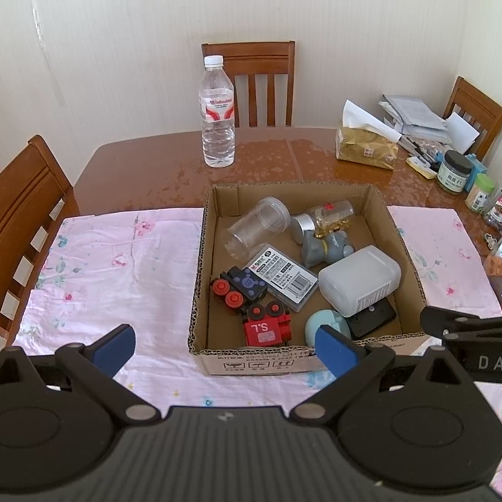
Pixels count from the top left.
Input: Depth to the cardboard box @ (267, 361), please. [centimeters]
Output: 25.7 cm.
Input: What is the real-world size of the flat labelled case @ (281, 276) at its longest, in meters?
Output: 0.087 m.
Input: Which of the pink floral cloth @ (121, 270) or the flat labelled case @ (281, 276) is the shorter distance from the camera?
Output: The flat labelled case.
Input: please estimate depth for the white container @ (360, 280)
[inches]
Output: 11.5 in.
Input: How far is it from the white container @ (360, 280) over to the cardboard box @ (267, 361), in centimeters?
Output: 13.5 cm.
